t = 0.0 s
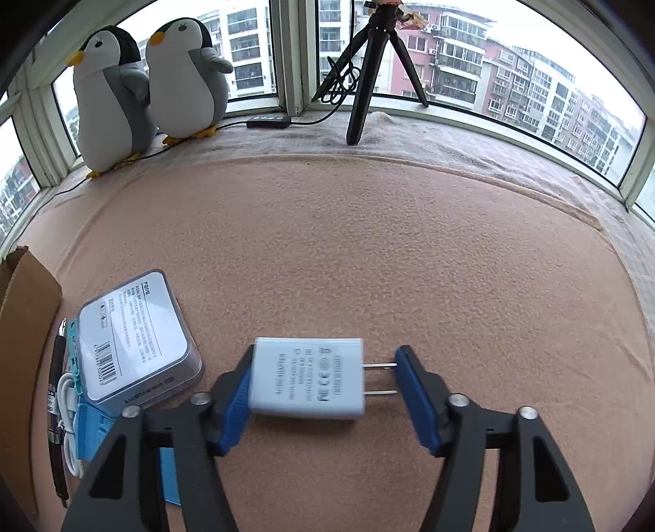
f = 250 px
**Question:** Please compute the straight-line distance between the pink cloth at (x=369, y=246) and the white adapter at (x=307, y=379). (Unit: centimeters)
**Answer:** 10.1 cm

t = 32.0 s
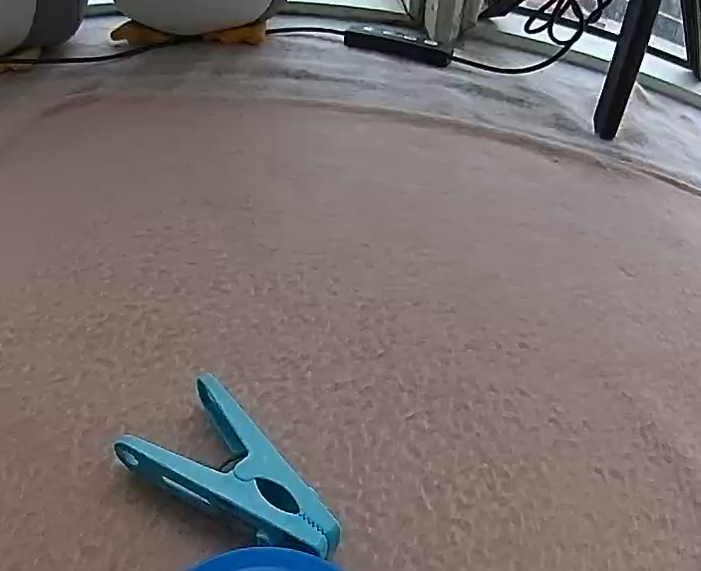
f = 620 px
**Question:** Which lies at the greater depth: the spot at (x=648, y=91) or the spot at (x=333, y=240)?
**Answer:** the spot at (x=648, y=91)

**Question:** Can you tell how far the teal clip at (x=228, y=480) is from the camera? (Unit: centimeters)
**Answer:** 12.5 cm

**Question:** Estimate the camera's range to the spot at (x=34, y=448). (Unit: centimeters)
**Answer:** 13.8 cm

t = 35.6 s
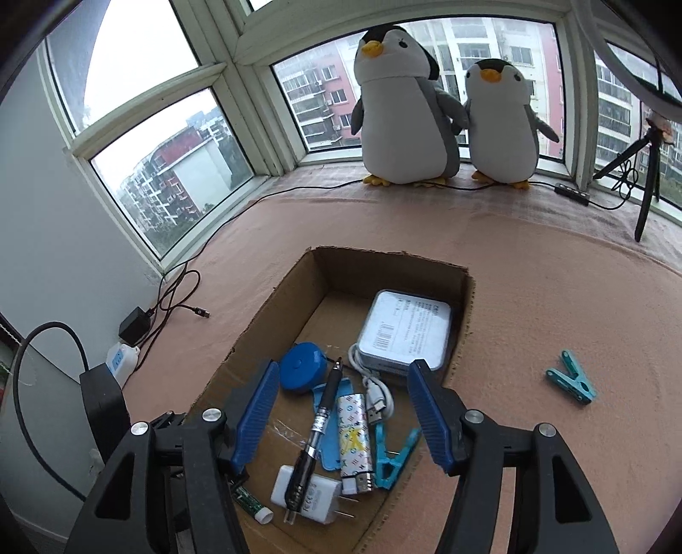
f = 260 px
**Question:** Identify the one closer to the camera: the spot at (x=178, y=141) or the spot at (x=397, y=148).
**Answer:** the spot at (x=397, y=148)

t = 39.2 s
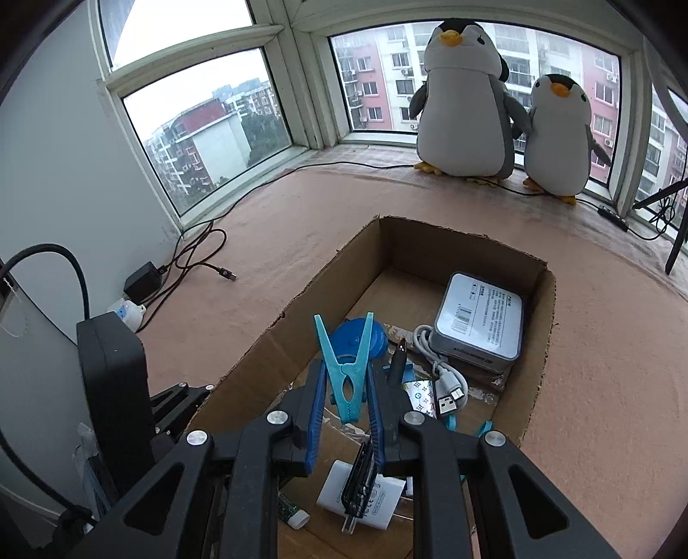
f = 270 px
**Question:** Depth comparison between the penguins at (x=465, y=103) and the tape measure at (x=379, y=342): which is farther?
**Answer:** the penguins

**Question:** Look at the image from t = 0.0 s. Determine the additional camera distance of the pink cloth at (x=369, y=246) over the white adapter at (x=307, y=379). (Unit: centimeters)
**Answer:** 7.0 cm

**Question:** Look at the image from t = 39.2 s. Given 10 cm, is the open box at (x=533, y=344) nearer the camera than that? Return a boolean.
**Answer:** false

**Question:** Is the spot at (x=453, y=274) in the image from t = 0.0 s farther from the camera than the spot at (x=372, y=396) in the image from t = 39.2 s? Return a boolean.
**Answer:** true

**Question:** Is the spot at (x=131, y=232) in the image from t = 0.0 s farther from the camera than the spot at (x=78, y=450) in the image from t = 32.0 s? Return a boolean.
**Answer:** true

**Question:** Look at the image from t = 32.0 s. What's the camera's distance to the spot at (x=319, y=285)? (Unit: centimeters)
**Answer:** 19.6 cm

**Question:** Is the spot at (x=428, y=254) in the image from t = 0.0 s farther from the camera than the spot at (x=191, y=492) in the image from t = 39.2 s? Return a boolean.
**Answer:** true

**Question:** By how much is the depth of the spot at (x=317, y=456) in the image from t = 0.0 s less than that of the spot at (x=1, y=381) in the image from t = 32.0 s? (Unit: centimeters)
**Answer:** 5.8 cm

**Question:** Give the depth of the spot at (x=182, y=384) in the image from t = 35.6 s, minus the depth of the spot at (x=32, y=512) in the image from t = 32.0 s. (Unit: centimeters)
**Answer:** 16.1 cm

